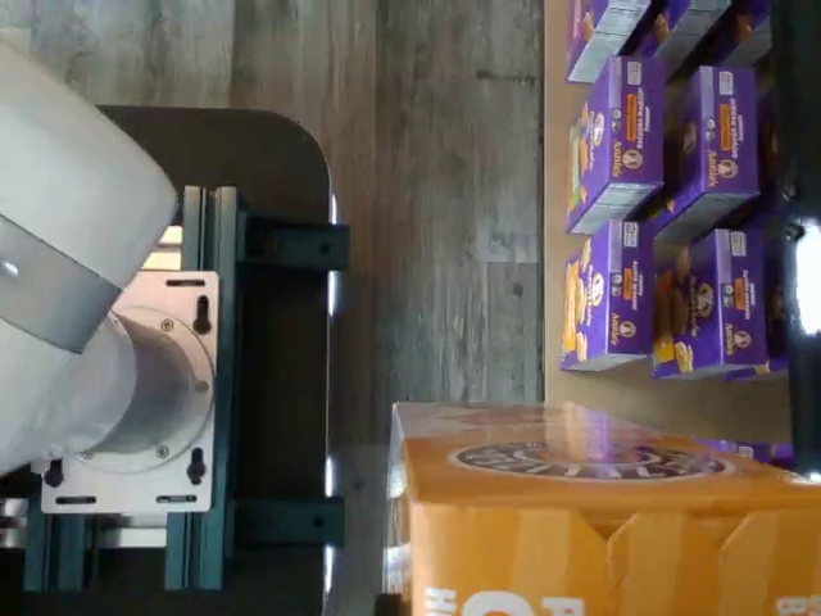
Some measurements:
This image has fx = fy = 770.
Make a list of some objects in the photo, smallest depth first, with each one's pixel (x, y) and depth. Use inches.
1. purple box: [608, 300], 30.7 in
2. purple box: [710, 312], 31.7 in
3. purple box: [617, 135], 31.8 in
4. purple box: [712, 161], 31.8 in
5. purple box: [747, 37], 35.5 in
6. purple box: [599, 30], 35.7 in

